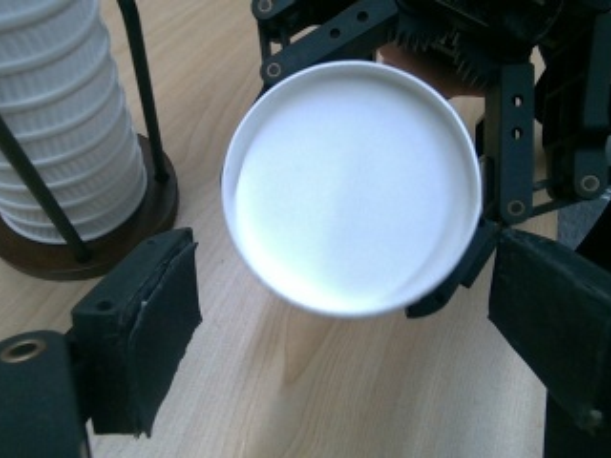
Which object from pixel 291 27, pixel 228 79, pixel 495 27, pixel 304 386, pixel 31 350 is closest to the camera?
pixel 31 350

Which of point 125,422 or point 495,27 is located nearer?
point 125,422

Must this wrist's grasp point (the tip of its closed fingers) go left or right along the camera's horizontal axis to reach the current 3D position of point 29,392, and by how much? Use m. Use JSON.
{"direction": "left", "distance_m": 0.045}

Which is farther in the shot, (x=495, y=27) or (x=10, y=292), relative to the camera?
(x=10, y=292)

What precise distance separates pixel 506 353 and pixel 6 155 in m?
0.25

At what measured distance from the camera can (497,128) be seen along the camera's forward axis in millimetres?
128

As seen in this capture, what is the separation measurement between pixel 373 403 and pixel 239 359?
0.07 m

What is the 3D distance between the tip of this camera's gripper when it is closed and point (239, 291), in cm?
12.6

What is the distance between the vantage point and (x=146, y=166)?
0.821ft

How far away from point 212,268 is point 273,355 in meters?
0.06

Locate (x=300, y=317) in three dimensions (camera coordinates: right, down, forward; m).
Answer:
(-0.003, 0.048, 0.225)

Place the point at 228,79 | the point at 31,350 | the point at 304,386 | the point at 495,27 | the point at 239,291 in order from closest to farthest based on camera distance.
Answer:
the point at 31,350 → the point at 495,27 → the point at 304,386 → the point at 239,291 → the point at 228,79

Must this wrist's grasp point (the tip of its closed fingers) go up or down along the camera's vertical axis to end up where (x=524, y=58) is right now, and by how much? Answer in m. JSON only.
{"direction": "up", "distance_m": 0.060}

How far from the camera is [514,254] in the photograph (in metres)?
0.08

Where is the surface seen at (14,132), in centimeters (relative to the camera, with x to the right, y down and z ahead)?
(-10.9, -3.6, 15.3)

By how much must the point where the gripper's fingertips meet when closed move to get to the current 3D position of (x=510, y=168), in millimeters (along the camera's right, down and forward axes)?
(54, -26, 12)

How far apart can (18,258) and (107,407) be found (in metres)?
0.18

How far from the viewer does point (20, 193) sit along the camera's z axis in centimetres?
18.2

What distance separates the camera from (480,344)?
0.754ft

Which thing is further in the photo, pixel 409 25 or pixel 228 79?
pixel 228 79

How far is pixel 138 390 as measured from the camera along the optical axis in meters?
0.07

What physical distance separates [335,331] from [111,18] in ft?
1.06

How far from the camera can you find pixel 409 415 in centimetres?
20.4

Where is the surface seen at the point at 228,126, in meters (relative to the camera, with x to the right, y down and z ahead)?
(-0.056, -0.074, 0.297)

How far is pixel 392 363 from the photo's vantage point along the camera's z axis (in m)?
0.22

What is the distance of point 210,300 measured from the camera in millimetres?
223

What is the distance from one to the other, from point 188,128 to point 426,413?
0.764ft
